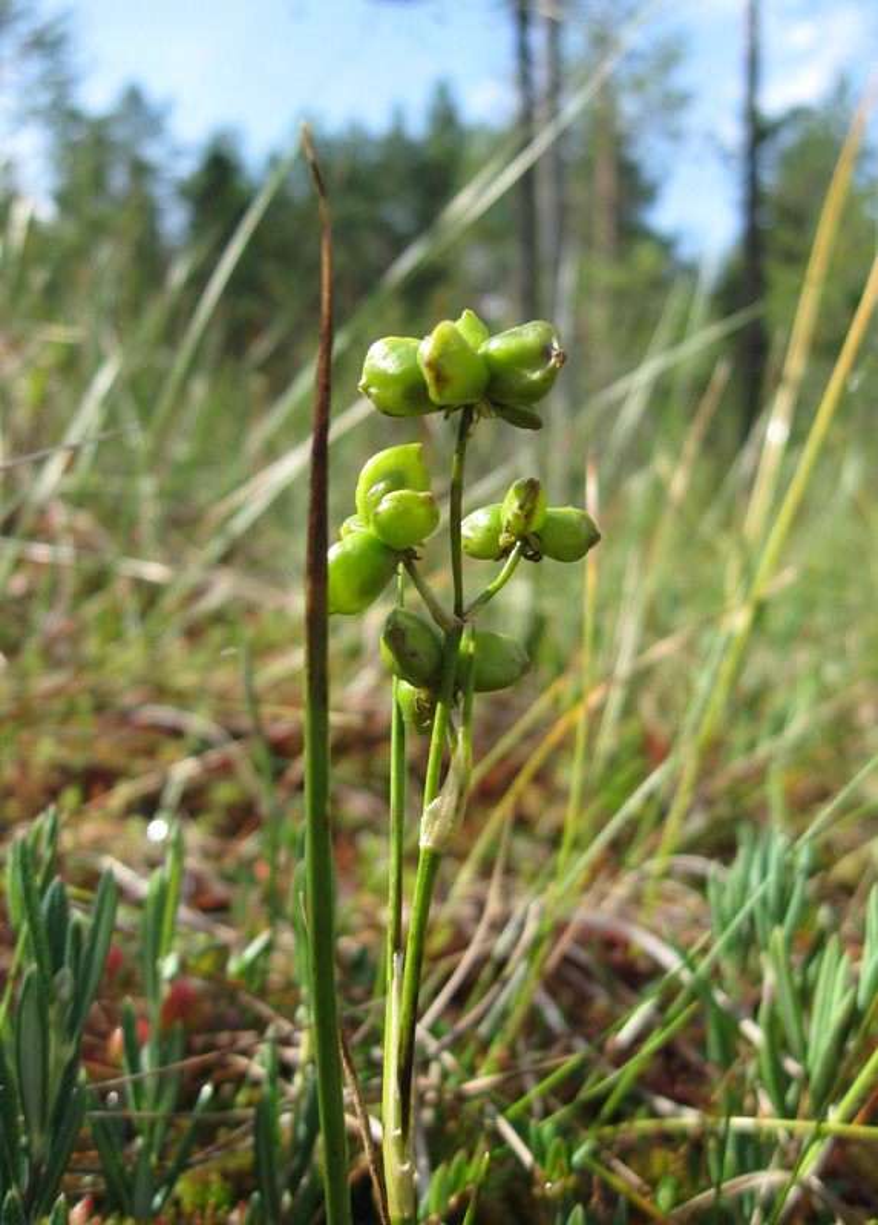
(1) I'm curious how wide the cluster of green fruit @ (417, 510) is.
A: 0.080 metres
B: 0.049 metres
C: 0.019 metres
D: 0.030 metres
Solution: C
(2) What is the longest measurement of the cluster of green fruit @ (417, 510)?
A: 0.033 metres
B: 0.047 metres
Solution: A
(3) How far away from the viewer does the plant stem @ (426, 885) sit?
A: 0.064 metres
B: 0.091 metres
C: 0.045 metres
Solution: B
